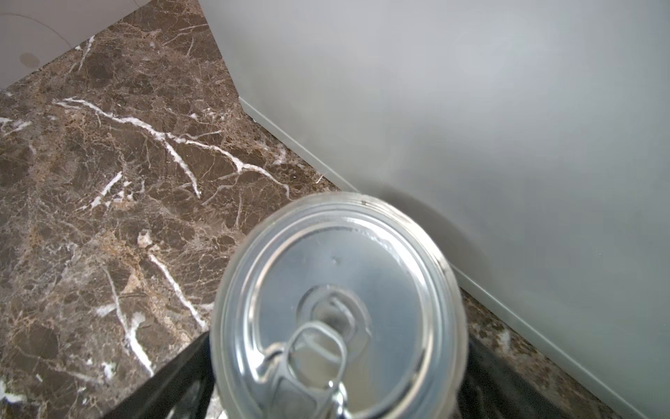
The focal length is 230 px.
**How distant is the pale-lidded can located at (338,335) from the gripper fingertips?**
20 mm

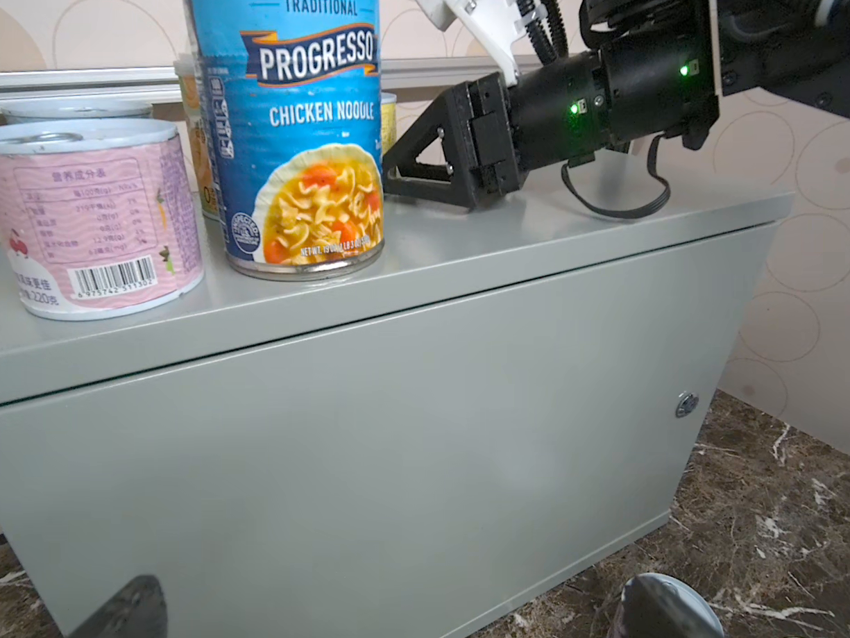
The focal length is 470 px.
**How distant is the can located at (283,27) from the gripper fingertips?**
181 mm

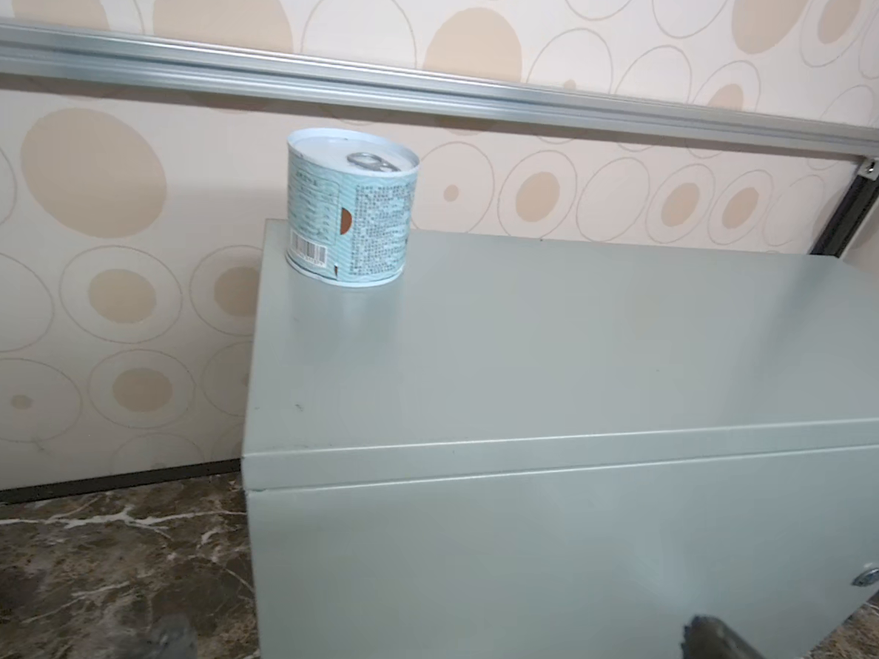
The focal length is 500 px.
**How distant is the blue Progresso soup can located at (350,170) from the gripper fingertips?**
216 mm

